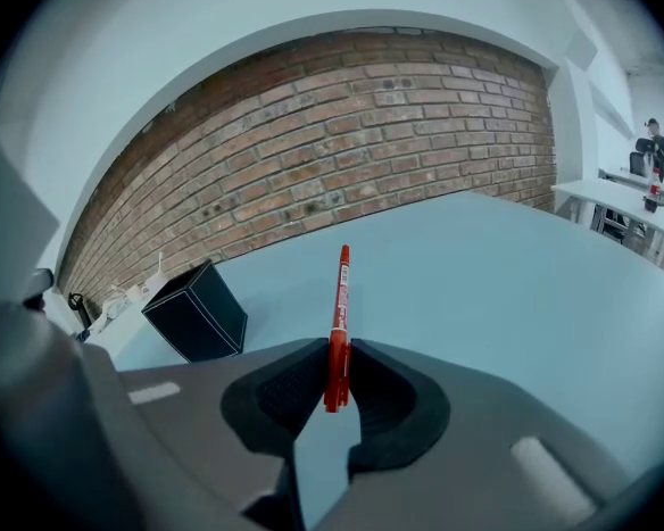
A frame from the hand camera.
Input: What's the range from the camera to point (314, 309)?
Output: I'd estimate 24.3 centimetres.
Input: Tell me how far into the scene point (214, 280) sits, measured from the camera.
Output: Maybe 21.1 centimetres.
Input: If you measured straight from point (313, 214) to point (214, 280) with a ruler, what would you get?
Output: About 42.2 centimetres apart.
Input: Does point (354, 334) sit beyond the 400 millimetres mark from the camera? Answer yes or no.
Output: No
